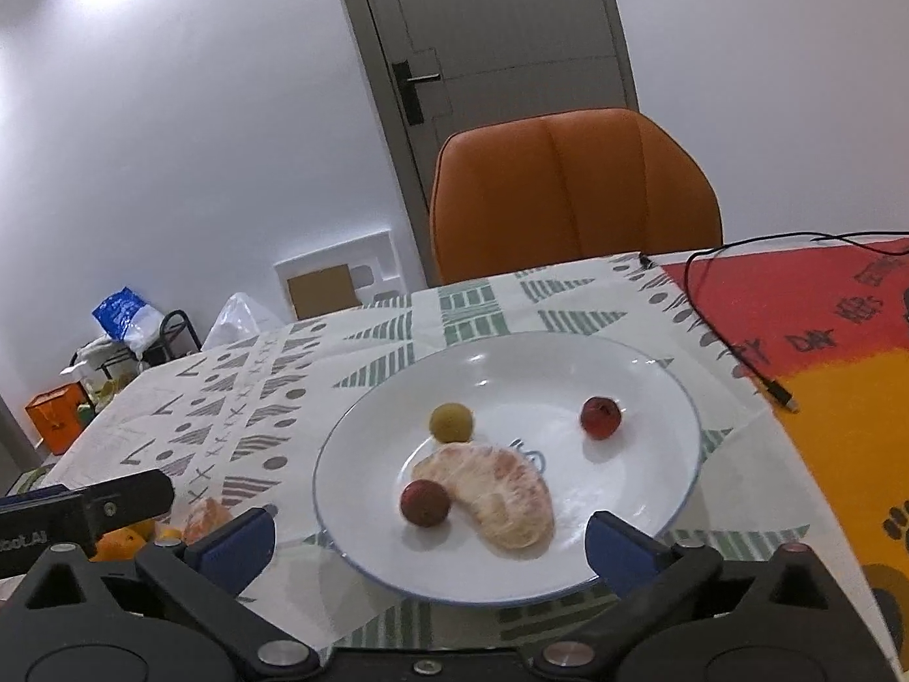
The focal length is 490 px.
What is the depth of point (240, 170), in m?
1.536
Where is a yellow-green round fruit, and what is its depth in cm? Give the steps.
Location: (451, 421)
Edges: (428, 423), (473, 423)
Apparent size = 473 - 428 = 45 px
True size: about 2.7 cm
Distance from the camera = focal length * true size / apparent size = 490 * 2.7 / 45 = 29.4 cm
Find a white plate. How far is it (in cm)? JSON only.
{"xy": [662, 384], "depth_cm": 24.9}
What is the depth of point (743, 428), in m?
0.242
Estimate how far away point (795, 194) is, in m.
0.725
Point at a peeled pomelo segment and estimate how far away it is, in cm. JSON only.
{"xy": [495, 491], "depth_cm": 24.1}
